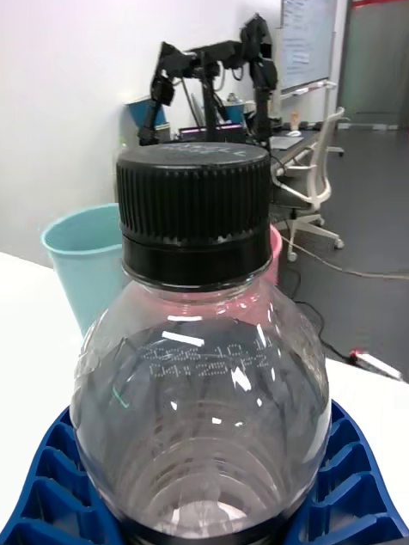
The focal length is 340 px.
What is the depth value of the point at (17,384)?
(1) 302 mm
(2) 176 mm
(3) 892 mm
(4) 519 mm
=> 4
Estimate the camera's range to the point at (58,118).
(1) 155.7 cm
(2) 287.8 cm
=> 1
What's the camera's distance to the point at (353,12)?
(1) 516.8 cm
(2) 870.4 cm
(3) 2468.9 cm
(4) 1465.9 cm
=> 1
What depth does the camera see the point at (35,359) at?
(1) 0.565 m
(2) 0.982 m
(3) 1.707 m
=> 1
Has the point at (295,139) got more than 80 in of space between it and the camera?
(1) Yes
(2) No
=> 1
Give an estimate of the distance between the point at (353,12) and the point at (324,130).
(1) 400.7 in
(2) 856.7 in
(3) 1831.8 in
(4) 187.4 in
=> 4
